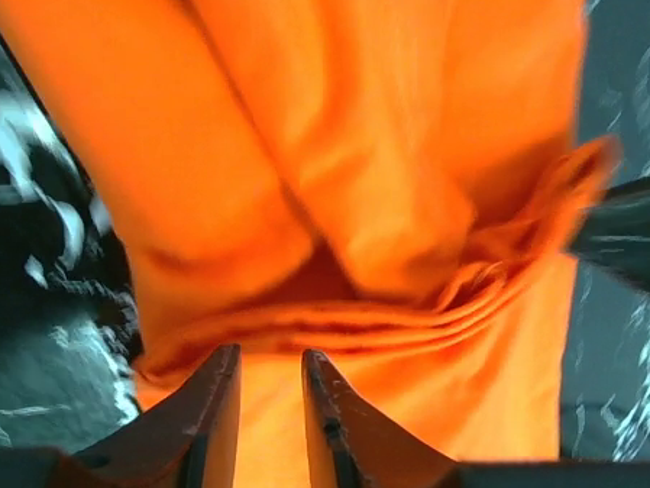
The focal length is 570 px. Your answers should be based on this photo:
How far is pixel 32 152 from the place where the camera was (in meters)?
0.134

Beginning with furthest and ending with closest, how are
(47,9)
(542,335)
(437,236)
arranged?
(542,335) > (437,236) > (47,9)

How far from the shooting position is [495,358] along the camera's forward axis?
0.745 feet

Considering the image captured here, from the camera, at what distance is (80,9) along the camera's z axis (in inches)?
5.08

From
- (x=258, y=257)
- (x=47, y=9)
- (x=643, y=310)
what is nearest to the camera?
(x=47, y=9)

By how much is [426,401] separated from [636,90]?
0.607 ft

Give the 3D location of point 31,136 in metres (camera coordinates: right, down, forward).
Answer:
(-0.071, -0.026, 0.133)

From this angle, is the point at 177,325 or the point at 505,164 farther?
the point at 505,164

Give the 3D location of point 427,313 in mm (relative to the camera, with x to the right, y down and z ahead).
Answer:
(34, 24, 192)

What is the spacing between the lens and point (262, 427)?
180 millimetres

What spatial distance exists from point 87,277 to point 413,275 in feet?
0.338

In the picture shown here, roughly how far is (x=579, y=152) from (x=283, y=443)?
15.1 cm

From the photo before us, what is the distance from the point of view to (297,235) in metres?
0.177

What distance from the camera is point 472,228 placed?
0.687ft

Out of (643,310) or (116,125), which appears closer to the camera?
(116,125)

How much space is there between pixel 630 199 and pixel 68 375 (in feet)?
0.644

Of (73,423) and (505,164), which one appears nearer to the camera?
(73,423)

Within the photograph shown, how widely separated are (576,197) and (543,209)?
0.040 feet

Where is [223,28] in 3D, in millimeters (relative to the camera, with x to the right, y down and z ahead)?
(-26, -55, 147)

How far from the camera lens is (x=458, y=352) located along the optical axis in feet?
0.689

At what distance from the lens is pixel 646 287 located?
0.212 metres

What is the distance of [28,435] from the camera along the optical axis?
151 millimetres

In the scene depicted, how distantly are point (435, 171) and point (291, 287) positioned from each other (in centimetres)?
6.4
